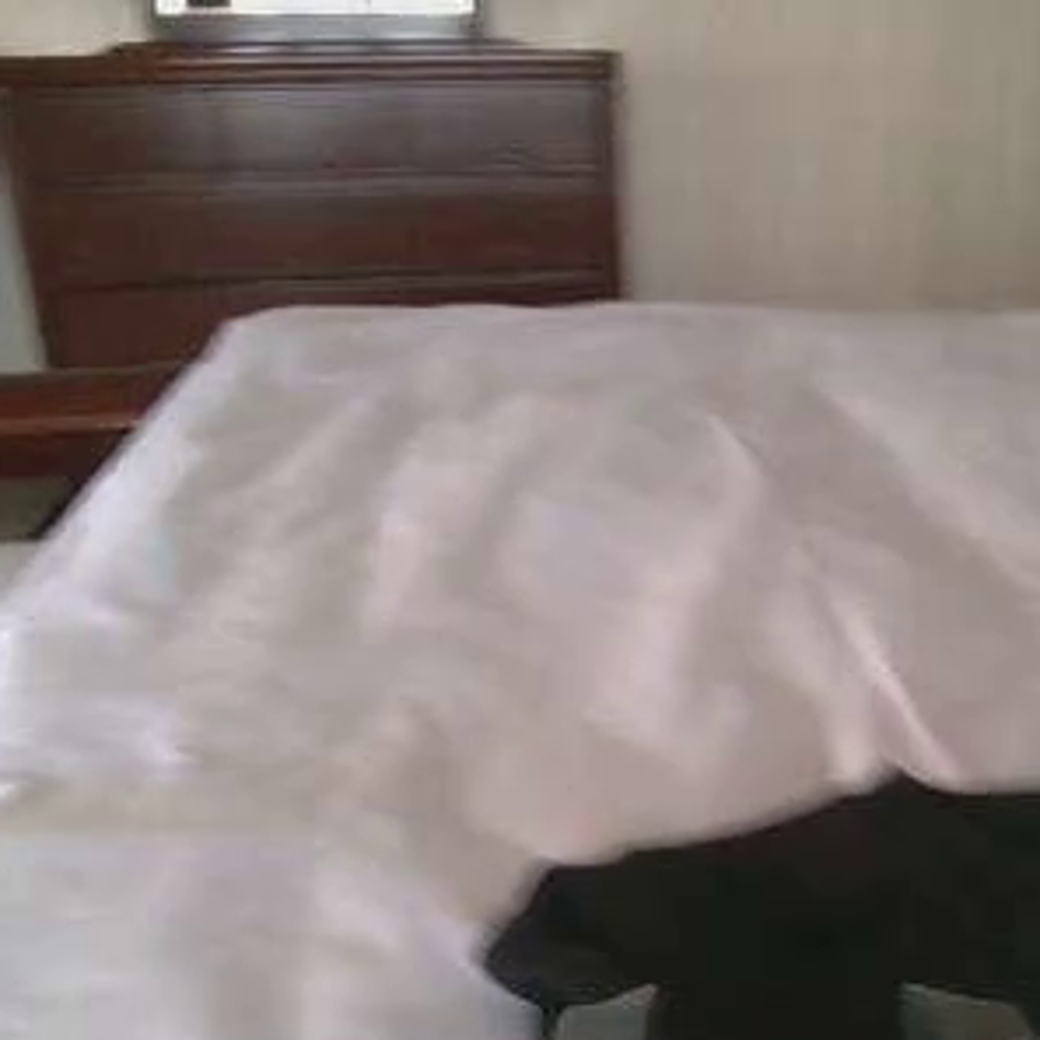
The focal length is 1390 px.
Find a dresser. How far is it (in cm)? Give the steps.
Pixel: (197, 183)
Opposite edges: (18, 215), (614, 162)
Apparent size = sqrt((614 - 18)^2 + (215 - 162)^2) = 598 px
Physical size: about 112.6 cm
Distance = focal length * physical size / apparent size = 1390 * 112.6 / 598 = 261.7 cm
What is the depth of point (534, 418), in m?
0.922
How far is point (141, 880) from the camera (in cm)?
41.8
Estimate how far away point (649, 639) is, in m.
0.596
